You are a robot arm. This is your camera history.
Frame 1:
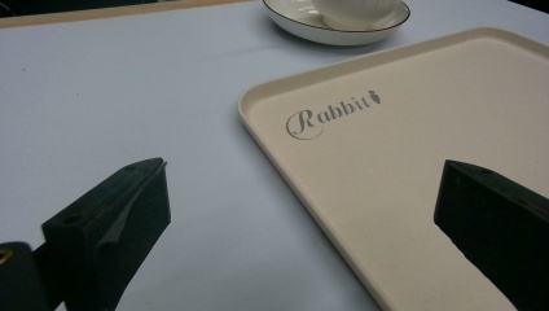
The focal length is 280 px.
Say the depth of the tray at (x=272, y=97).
Roughly 24.4 centimeters.

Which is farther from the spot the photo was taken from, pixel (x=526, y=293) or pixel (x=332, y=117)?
Pixel (x=332, y=117) sits farther back.

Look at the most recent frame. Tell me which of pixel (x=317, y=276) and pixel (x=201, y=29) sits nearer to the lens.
Pretty sure it's pixel (x=317, y=276).

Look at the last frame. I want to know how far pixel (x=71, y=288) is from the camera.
Looks like 5.8 centimeters.

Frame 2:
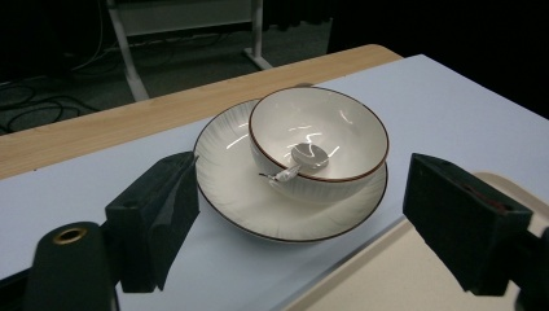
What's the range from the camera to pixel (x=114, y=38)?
It's 162.5 centimeters away.

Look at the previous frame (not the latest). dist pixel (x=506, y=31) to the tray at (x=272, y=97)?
The distance is about 33.5 centimeters.

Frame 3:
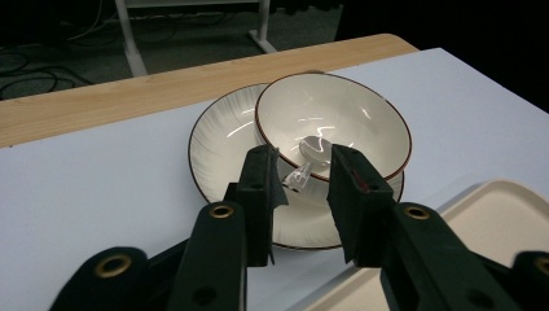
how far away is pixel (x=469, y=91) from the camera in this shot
40.0 centimeters from the camera.

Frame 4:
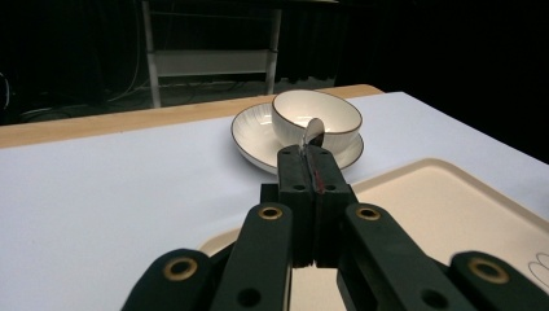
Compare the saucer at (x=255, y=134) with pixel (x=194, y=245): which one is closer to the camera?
The nearer one is pixel (x=194, y=245).

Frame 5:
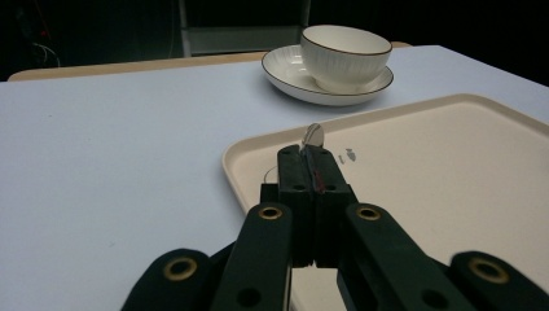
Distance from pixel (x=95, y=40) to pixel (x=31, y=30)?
My estimate is 26.9 centimeters.

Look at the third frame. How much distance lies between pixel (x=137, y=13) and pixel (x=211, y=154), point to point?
Approximately 187.5 centimeters.

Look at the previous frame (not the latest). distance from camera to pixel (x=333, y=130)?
Maybe 38.7 centimeters.

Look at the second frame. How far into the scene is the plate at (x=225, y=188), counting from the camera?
Estimated at 25.6 centimeters.

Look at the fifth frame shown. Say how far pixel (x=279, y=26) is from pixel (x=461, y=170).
Roughly 175.1 centimeters.

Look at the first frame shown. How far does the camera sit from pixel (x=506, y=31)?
Roughly 35.5 centimeters from the viewpoint.

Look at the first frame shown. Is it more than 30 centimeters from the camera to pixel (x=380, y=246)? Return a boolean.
False

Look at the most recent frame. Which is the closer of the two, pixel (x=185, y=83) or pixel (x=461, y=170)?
Pixel (x=461, y=170) is closer to the camera.

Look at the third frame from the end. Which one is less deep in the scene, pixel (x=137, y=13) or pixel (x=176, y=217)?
That's pixel (x=176, y=217).

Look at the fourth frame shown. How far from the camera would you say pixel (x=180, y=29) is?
Pixel (x=180, y=29) sits about 157.0 centimeters away.

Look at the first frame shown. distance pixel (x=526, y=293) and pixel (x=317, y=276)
About 9.3 centimeters apart.

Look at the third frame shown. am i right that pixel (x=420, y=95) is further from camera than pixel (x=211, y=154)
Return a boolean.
True

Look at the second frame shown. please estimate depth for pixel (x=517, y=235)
The depth is 6.4 centimeters.

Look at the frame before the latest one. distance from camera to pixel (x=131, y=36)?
148.9 centimeters from the camera.

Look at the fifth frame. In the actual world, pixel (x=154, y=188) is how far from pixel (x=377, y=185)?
Around 19.0 centimeters.

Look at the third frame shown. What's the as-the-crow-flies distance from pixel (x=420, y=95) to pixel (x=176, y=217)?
Straight line: 33.8 centimeters.

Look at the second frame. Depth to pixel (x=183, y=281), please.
Around 20.8 centimeters.

